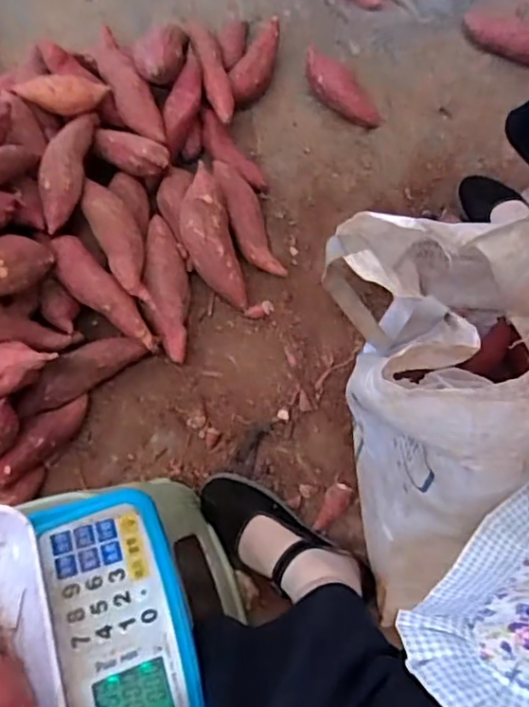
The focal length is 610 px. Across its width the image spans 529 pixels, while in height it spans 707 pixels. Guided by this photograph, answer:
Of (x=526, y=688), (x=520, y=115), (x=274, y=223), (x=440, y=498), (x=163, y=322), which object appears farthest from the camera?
(x=274, y=223)

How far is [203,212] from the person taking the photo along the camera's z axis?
85.6cm

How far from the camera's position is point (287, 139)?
1.024 metres

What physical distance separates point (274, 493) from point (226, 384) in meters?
0.168

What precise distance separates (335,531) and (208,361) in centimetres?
29.6

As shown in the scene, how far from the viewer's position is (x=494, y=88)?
3.626ft

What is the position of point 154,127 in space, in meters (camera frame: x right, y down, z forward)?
(-0.164, -0.341, 0.906)

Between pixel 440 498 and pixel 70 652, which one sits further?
pixel 440 498

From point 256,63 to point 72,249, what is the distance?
0.462 m

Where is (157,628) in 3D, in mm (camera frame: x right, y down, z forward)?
(-83, 215, 498)

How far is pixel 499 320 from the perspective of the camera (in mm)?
841

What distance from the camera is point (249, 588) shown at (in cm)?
79.0

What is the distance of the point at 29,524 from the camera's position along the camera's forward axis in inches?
18.59

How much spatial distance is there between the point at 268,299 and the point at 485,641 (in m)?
0.596

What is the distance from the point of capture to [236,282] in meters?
0.892

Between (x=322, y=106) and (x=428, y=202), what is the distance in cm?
25.3

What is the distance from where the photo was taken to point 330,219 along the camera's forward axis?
0.969 meters

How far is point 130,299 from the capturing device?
2.728ft

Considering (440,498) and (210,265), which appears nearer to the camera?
(440,498)

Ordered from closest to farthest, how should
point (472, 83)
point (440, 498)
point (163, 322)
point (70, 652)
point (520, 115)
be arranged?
point (70, 652)
point (440, 498)
point (520, 115)
point (163, 322)
point (472, 83)

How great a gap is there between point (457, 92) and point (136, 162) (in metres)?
0.636

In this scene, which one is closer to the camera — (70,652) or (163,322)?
(70,652)

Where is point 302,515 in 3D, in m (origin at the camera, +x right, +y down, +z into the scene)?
(0.051, 0.210, 0.813)
